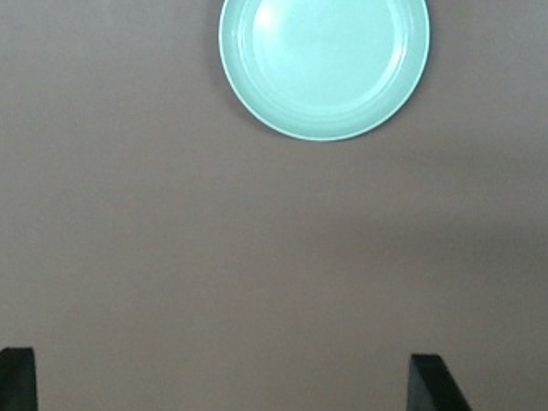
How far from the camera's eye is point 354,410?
708mm

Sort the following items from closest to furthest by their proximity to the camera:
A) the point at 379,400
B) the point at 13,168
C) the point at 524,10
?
the point at 524,10 < the point at 13,168 < the point at 379,400

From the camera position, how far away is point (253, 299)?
2.237 ft

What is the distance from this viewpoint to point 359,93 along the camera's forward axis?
621mm

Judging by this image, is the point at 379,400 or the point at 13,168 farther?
the point at 379,400

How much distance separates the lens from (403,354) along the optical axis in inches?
27.24

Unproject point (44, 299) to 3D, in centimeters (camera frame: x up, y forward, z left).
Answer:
(-10.0, 68.8, 24.7)

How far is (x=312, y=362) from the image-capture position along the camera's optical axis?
27.43 inches

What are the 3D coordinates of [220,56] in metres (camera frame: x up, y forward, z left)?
(0.150, 0.623, 0.053)

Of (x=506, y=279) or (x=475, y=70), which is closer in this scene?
(x=475, y=70)

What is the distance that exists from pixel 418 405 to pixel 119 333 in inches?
23.24

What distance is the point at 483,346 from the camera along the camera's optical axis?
68.7 cm

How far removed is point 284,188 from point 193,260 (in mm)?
123

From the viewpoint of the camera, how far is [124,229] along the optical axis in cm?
66.7

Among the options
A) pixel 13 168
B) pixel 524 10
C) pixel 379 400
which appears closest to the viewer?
pixel 524 10

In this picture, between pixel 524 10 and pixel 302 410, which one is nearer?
pixel 524 10

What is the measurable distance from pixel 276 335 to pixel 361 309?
0.094m

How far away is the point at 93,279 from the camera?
2.235ft

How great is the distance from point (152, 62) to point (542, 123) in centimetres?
39.6

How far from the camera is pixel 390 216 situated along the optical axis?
0.657 metres

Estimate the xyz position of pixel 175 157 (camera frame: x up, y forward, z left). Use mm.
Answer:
(50, 648, 102)

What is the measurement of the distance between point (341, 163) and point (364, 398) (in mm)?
259

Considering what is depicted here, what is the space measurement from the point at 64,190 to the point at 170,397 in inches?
10.00
